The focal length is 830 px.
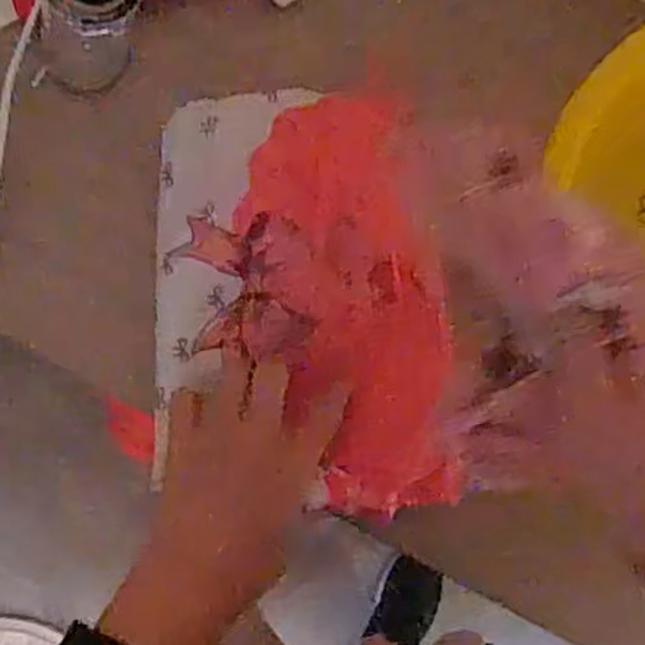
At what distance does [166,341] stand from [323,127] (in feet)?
0.54

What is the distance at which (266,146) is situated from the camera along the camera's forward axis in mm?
510

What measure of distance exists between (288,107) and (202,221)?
3.51 inches

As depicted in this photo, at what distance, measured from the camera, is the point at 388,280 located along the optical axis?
20.54 inches

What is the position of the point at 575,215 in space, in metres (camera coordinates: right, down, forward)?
(0.163, -0.068, 0.560)

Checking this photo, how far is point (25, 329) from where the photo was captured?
1.01 metres

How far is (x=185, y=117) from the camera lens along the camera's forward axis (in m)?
0.51

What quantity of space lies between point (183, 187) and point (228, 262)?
5.3 centimetres

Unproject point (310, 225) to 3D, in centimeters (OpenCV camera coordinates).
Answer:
(-0.8, -5.8, 51.1)

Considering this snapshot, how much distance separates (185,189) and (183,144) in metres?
0.03

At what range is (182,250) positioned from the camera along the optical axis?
50.8 cm

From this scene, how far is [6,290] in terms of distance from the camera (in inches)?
40.14

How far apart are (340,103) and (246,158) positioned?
74 millimetres

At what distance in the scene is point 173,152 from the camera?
51.5cm

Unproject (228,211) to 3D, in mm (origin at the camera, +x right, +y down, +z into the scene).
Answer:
(-57, -67, 505)

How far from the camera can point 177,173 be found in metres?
0.51

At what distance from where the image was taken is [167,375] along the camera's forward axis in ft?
1.69
